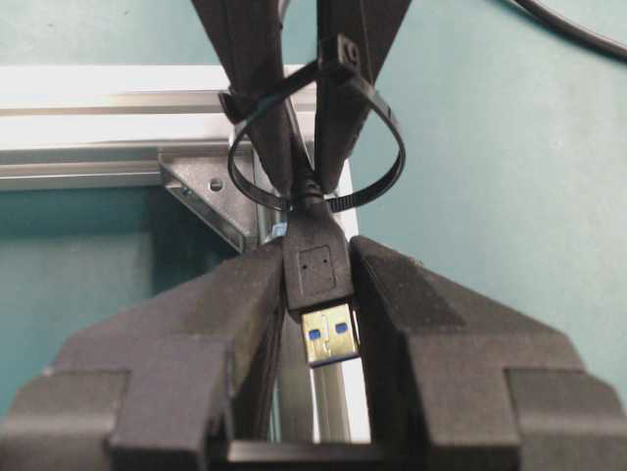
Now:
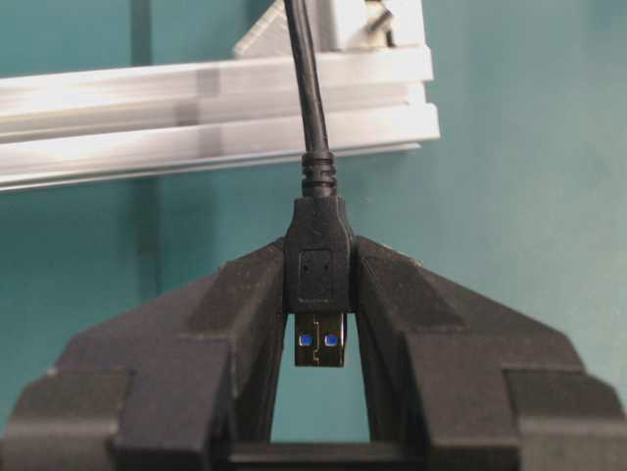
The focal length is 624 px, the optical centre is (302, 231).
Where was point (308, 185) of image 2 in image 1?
moved
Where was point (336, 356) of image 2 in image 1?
moved
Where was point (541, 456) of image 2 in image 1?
on the gripper
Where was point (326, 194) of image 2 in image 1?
moved
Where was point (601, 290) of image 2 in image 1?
out of view
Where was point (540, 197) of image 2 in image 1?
out of view
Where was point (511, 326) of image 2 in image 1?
on the gripper
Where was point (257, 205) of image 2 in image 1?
out of view
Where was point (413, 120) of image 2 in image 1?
out of view
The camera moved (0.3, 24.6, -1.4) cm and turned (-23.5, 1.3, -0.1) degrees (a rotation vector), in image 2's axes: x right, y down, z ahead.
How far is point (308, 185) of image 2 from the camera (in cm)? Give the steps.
In image 1: it moved, so can't triangulate
Estimated depth ~ 13.7 cm
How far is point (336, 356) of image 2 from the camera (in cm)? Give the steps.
In image 1: it moved, so can't triangulate
Estimated depth ~ 13.1 cm
